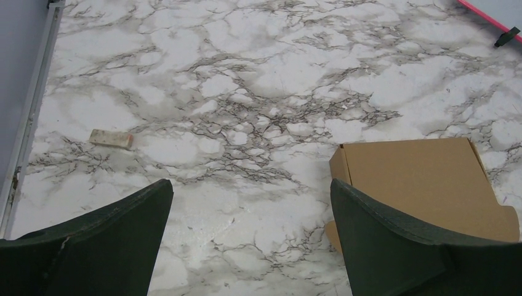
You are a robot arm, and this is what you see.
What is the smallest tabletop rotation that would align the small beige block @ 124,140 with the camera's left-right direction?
roughly 5°
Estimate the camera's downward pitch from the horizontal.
roughly 67°
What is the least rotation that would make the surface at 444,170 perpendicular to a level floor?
roughly 89°
